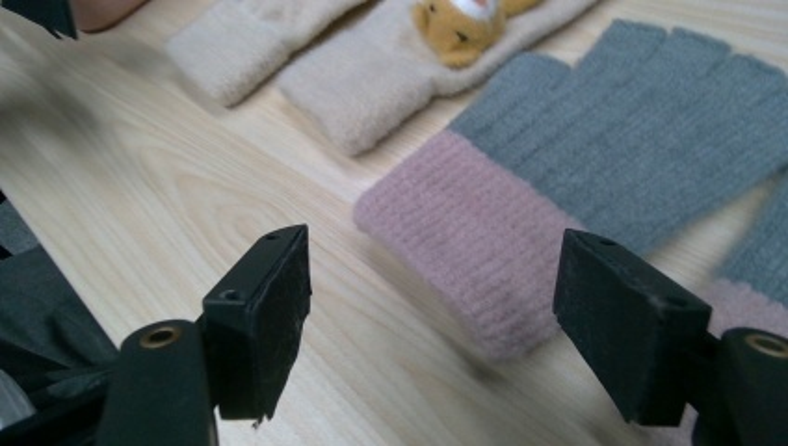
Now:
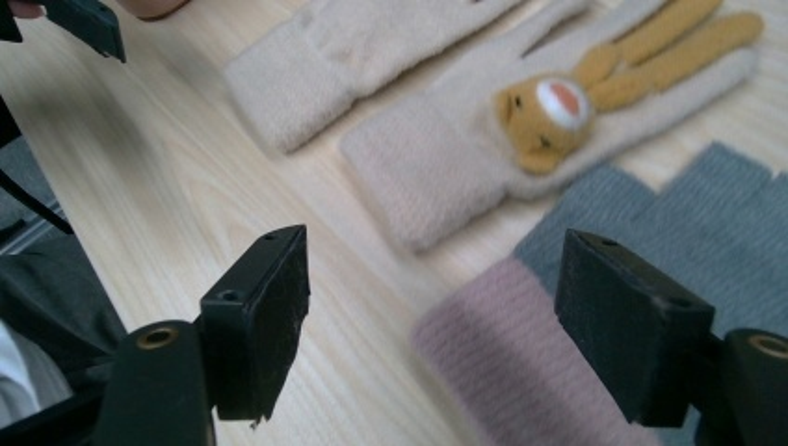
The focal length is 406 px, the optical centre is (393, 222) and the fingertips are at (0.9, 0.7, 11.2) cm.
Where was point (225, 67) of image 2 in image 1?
[166, 43]
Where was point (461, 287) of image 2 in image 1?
[398, 162]
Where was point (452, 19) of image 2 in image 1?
out of view
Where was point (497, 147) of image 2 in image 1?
[421, 58]
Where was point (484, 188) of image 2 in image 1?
[412, 83]
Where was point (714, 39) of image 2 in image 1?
out of view
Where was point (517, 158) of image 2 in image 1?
[440, 58]
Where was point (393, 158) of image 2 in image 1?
[326, 79]
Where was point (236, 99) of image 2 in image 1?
[178, 66]
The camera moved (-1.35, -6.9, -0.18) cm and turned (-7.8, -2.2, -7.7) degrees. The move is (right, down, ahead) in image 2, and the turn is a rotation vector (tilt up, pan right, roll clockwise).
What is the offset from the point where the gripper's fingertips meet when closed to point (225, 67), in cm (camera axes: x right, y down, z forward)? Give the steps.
Same point in image 1: (166, 43)
Lens distortion: small
Without the rotation = (166, 43) rotated by (7.8, 2.2, 7.7) degrees = (200, -54)
Parallax in y = -54 - 67 = -121 px
Pixels from centre = -54 - 222 = -276 px
Depth = (focal length · move down - pixels from centre · move ahead) / parallax = (406 · (-6.9) - (-276) · (-0.18)) / (-121) = (-2801.4 - 49.68) / (-121) = -2851.08 / (-121) = 23.6 cm
Right of the camera = (x - centre x) · depth / focal length = (225 - 393) · 23.6 / 406 = -9.8 cm
Down from the camera = (y - centre y) · depth / focal length = (67 - 222) · 23.6 / 406 = -9.0 cm
From the fingertips = (right, down, depth) - fingertips = (-9.8, -9.0, 23.6) - (0.9, 0.7, 11.2) = (-10.7, -9.7, 12.4) cm
Is that point where the fingertips would close? no
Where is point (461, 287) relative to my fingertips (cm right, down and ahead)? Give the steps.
Same point in image 1: (398, 162)
Lens distortion: small
Without the rotation = (398, 162) rotated by (7.8, 2.2, 7.7) degrees = (426, 106)
Parallax in y = 106 - 287 = -181 px
Pixels from centre = 106 - 222 = -116 px
Depth = (focal length · move down - pixels from centre · move ahead) / parallax = (406 · (-6.9) - (-116) · (-0.18)) / (-181) = (-2801.4 - 20.88) / (-181) = -2822.28 / (-181) = 15.6 cm
Right of the camera = (x - centre x) · depth / focal length = (461 - 393) · 15.6 / 406 = 2.6 cm
Down from the camera = (y - centre y) · depth / focal length = (287 - 222) · 15.6 / 406 = 2.5 cm
From the fingertips = (right, down, depth) - fingertips = (2.6, 2.5, 15.6) - (0.9, 0.7, 11.2) = (1.7, 1.8, 4.4) cm
Is that point where the fingertips would close? no
